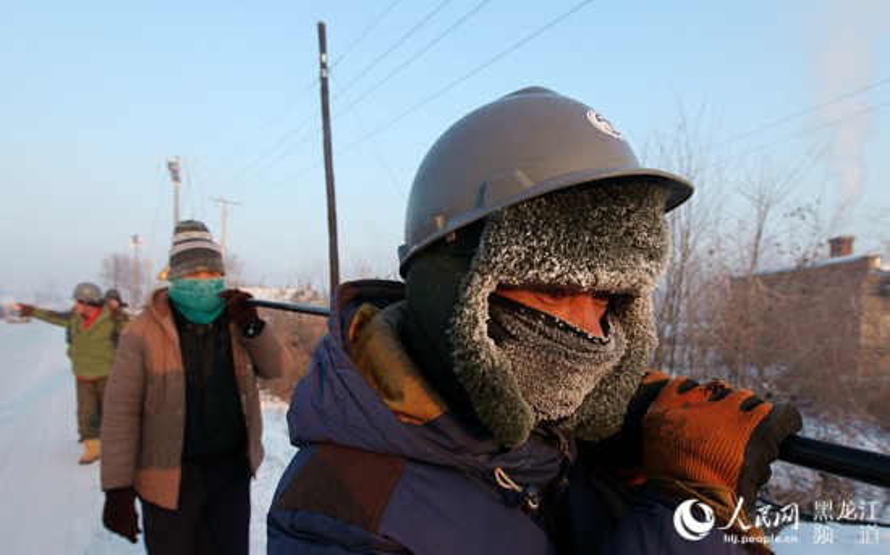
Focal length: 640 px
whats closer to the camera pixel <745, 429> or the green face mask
pixel <745, 429>
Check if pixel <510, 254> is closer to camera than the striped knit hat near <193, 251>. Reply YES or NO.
YES
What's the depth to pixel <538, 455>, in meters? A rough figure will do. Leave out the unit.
1.3
